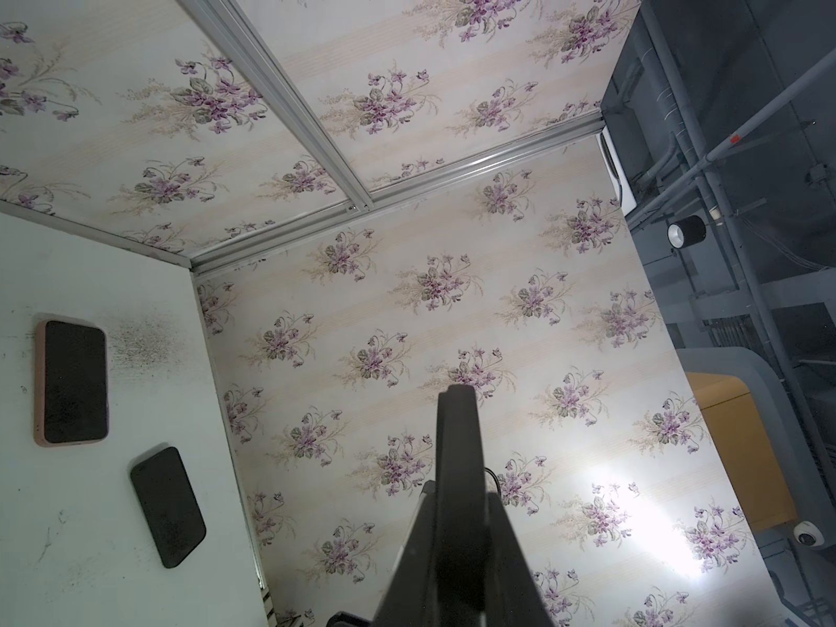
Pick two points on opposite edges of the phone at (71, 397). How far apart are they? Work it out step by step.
True size ≈ 15.0 cm
Opposite edges: (71, 322), (71, 443)
Size in pixels = 443 - 322 = 121 px
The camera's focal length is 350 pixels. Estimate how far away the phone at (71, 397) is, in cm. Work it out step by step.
Distance = focal length · true size / size in pixels = 350 · 15.0 / 121 = 43.4 cm
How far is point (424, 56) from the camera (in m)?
0.528
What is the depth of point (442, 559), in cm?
6.8
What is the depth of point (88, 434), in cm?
45.0
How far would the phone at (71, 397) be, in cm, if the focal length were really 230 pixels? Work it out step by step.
Distance = focal length · true size / size in pixels = 230 · 15.0 / 121 = 28.5 cm
